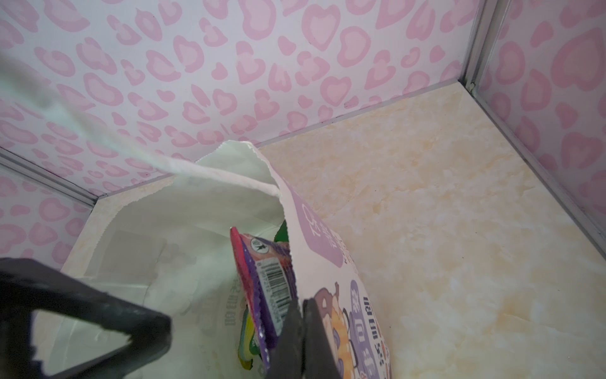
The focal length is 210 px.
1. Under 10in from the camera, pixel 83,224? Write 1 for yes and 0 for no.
0
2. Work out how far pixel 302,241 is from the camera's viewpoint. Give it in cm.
about 10.7cm
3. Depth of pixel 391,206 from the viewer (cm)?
about 37.8cm
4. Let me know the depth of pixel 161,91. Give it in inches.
about 19.2in
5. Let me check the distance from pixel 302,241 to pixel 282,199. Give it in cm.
about 2.2cm
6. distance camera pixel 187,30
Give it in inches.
about 15.8in
